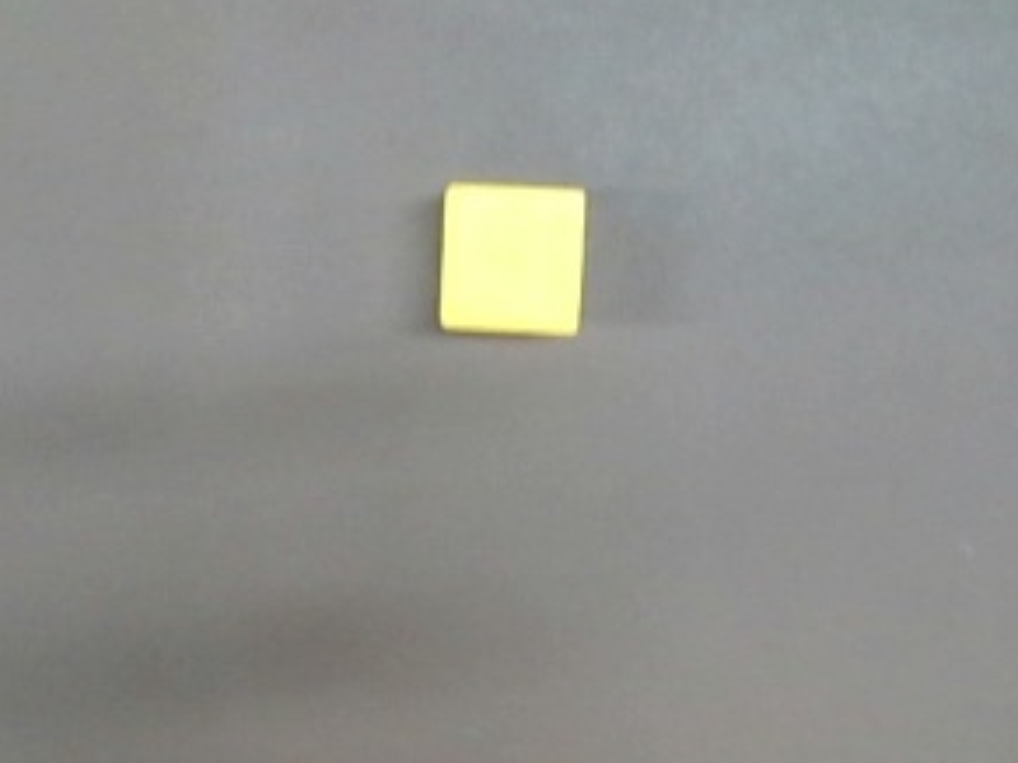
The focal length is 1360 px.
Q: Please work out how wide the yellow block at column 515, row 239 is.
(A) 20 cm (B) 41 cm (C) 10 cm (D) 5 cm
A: D
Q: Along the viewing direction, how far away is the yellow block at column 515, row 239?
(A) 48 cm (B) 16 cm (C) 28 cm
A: A
